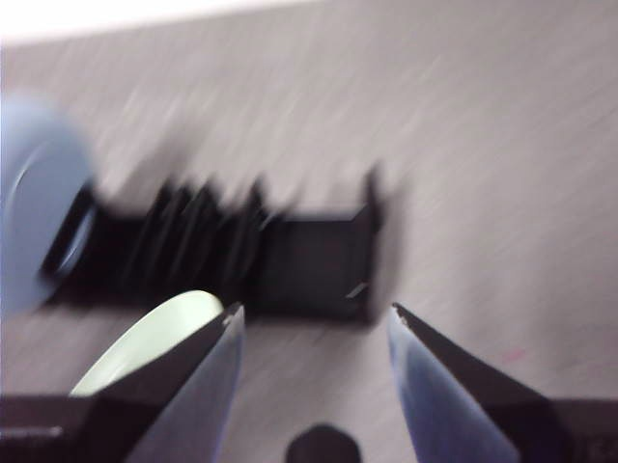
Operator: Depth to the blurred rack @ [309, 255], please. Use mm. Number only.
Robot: 428
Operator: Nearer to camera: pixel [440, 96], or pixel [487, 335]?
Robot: pixel [487, 335]
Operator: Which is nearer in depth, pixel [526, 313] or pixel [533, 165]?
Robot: pixel [526, 313]
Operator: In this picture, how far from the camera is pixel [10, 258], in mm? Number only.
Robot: 364
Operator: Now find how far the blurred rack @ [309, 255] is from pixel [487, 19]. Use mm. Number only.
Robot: 387
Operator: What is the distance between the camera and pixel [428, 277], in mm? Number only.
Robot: 395
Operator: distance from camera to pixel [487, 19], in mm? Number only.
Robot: 553
